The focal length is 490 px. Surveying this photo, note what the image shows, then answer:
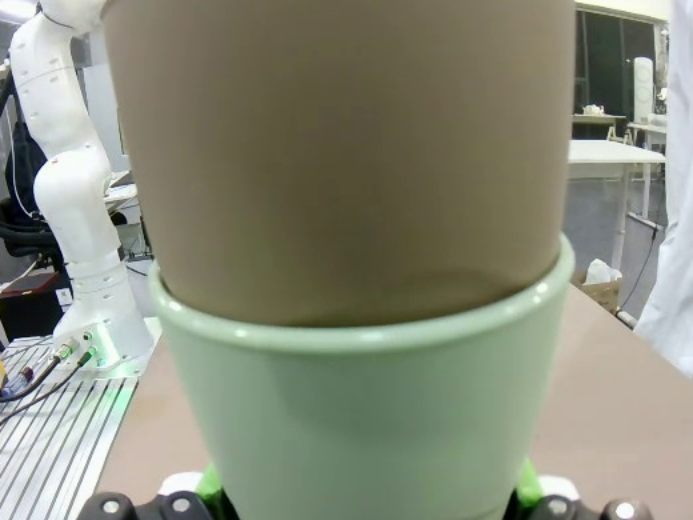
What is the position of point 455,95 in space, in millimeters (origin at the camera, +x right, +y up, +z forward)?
(12, 18, 50)

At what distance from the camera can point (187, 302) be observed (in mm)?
66

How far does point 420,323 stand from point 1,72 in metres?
2.581

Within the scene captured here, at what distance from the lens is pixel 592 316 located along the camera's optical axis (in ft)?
1.751

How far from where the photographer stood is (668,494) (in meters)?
0.274

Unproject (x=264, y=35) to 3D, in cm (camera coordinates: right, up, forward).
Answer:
(-0.8, 2.3, 4.6)

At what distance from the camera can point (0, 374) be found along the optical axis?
0.758 metres

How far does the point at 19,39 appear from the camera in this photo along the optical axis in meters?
0.617

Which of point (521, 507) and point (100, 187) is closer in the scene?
point (521, 507)

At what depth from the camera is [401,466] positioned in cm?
6.6

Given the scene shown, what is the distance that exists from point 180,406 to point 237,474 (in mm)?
470

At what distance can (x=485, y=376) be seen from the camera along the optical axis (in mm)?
63

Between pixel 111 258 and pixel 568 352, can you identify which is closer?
pixel 568 352

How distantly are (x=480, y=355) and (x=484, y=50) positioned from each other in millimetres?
37

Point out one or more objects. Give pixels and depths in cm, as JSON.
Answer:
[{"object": "tan cup", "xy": [341, 136], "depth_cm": 5.0}, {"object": "mint cup", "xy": [365, 415], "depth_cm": 6.2}]

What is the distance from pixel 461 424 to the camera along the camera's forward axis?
0.215 ft

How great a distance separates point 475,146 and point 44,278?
2.622 m
